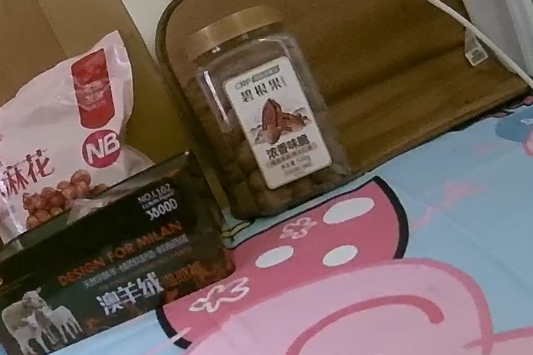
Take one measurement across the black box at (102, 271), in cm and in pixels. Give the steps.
Physical span ~ 8.3 cm
Endpoints: (79, 218), (125, 321)
Span in pixels = sqrt((125 - 79)**2 + (321 - 218)**2) = 113 px
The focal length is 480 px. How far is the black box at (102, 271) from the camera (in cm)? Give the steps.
Distance = focal length * physical span / span in pixels = 480 * 8.3 / 113 = 35.3 cm
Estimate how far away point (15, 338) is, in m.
0.354
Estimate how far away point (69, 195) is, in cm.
47.8
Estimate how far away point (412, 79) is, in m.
0.495
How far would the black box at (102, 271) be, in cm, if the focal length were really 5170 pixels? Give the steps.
Distance = focal length * physical span / span in pixels = 5170 * 8.3 / 113 = 379.7 cm
